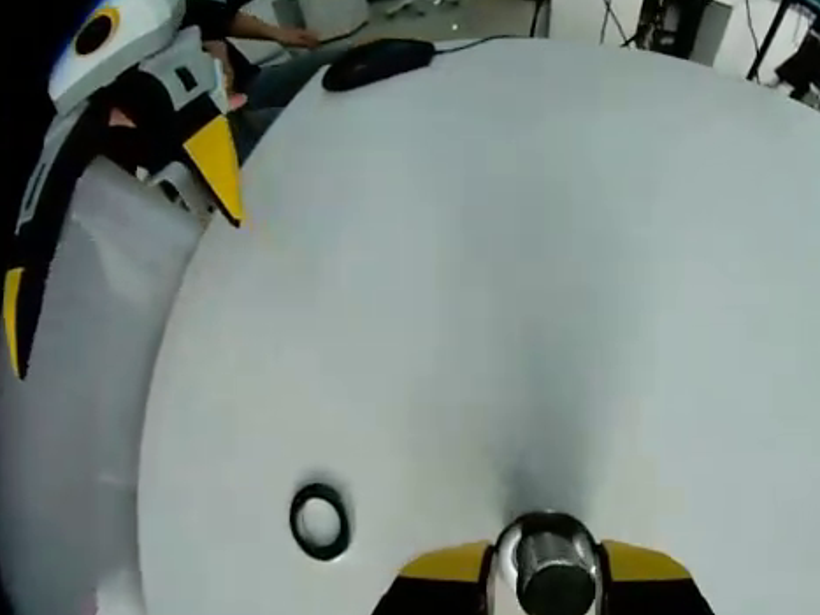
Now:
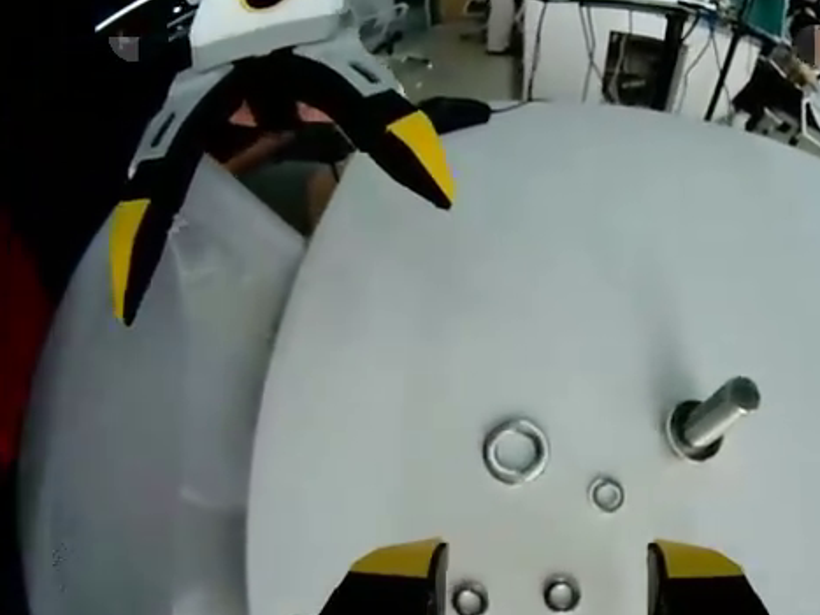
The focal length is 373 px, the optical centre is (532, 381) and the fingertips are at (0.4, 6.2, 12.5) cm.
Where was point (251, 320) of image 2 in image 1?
[147, 312]
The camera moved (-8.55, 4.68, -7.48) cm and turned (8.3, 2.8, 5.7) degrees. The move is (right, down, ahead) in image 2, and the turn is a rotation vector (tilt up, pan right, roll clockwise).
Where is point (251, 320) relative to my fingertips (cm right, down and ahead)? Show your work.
In image 1: (147, 312)
Lens distortion: too large to triangulate
Depth ≈ 22.4 cm
Right of the camera ≈ -21.5 cm
Down from the camera ≈ -4.7 cm
From the fingertips = (right, down, depth) - fingertips = (-21.5, -4.7, 22.4) - (0.4, 6.2, 12.5) = (-21.9, -10.9, 9.9) cm
If I closed now, would that point be between the fingertips? no
